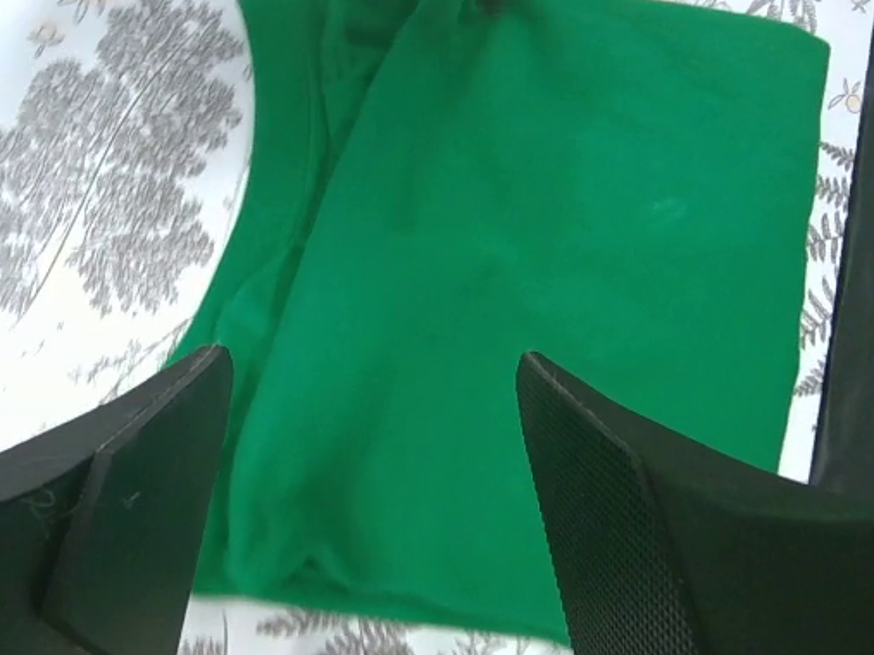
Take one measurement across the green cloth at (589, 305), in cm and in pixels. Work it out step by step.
Real span ~ 20.0 cm
Edges: (233, 239), (798, 345)
Apparent span = sqrt((798 - 233)**2 + (345 - 239)**2) = 575 px
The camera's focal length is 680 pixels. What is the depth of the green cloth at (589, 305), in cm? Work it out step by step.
Distance from the camera = focal length * real span / apparent span = 680 * 20.0 / 575 = 23.7 cm
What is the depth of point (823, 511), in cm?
6.3
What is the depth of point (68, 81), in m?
0.239
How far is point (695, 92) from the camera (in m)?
0.237
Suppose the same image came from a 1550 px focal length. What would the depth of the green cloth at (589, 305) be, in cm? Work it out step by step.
Distance from the camera = focal length * real span / apparent span = 1550 * 20.0 / 575 = 53.9 cm
